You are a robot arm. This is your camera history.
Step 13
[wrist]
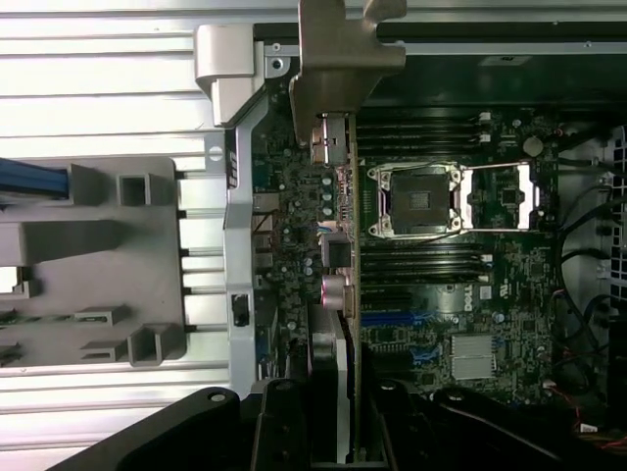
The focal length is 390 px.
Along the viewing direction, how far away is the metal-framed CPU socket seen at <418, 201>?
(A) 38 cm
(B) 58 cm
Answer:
A
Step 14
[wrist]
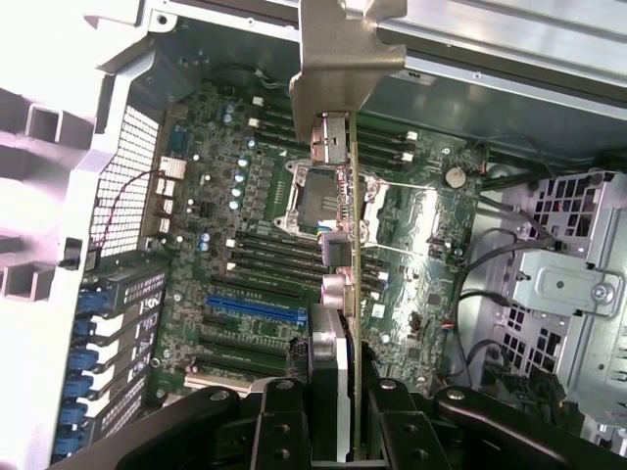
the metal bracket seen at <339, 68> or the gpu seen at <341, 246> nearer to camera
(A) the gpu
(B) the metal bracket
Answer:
B
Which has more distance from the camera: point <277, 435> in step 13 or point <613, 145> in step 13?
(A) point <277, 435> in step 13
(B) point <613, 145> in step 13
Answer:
B
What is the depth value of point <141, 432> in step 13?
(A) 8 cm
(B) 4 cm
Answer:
A
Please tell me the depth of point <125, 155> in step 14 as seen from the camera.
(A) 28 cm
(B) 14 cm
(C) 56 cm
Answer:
A
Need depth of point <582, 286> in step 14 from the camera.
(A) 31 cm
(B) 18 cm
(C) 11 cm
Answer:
A
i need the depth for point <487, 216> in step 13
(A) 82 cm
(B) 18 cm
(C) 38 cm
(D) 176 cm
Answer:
C
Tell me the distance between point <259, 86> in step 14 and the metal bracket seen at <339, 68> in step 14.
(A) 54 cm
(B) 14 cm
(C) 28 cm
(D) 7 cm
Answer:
C
